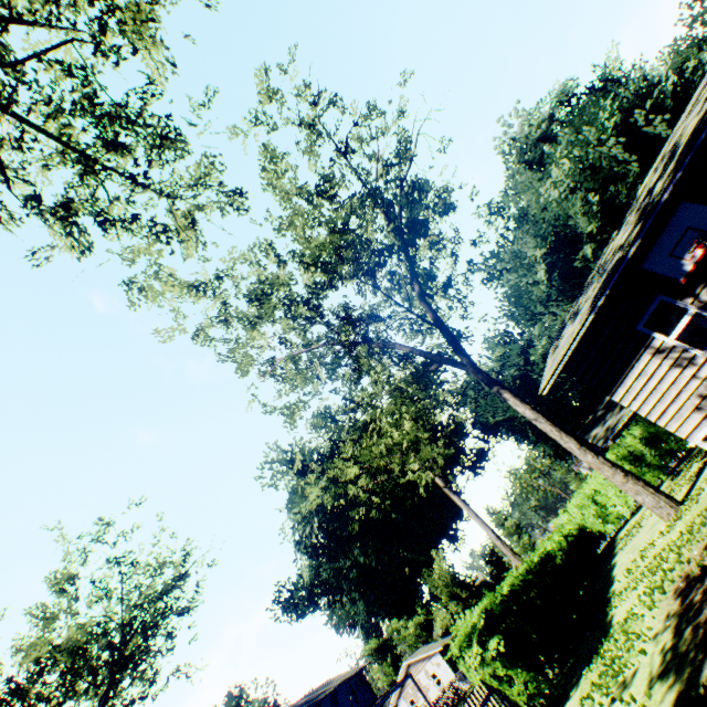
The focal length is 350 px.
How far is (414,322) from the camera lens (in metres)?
24.8

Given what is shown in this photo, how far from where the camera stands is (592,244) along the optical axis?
26.5 meters

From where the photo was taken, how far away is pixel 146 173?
9.32 meters

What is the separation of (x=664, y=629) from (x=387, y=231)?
17.4 metres

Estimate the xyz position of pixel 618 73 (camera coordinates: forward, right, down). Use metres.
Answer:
(36.00, 26.94, -28.52)

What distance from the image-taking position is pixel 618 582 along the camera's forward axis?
11711mm

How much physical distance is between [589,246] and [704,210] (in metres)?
20.9

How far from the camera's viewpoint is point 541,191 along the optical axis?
30.2 meters

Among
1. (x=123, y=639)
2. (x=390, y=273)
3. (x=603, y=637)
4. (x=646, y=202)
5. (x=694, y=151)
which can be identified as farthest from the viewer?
(x=123, y=639)

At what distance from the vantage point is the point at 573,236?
28.9m

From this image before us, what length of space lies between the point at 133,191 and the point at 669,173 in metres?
13.4

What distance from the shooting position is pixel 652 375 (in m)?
9.74

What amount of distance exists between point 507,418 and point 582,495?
29636mm

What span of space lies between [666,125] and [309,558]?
48.7m

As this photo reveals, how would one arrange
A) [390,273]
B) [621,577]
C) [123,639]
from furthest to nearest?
[123,639]
[390,273]
[621,577]

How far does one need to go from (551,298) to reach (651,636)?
26.4 metres

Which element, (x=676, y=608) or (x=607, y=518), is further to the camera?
(x=607, y=518)

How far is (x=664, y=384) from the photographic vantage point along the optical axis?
9.57 meters

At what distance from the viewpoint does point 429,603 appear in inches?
2211

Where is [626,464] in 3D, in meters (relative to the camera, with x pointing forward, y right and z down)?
(21.38, 16.53, 6.71)

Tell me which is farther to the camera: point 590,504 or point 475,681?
point 590,504

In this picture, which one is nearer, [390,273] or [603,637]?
[603,637]

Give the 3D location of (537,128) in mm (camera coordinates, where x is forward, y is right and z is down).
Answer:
(35906, 18682, -22834)
